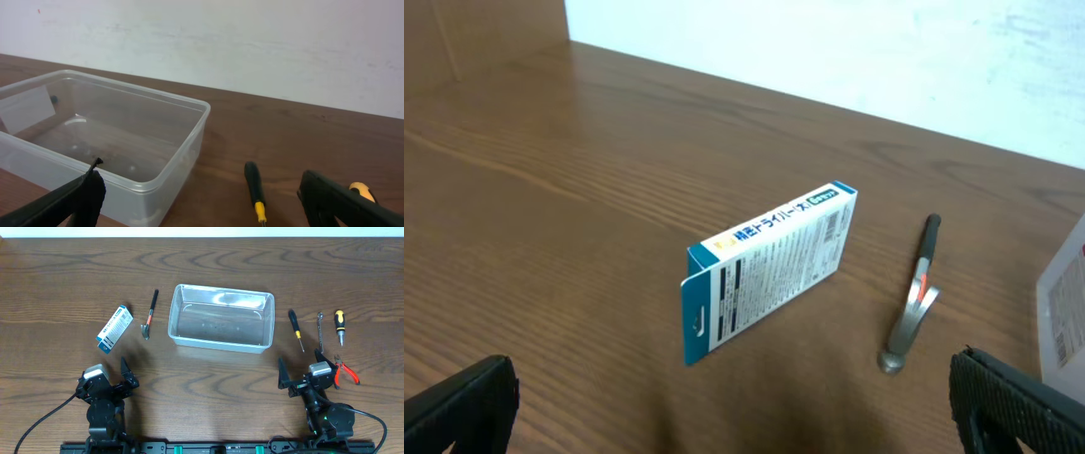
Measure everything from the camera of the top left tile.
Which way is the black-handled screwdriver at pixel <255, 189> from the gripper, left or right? right
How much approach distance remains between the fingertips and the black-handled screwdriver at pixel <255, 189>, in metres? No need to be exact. 0.15
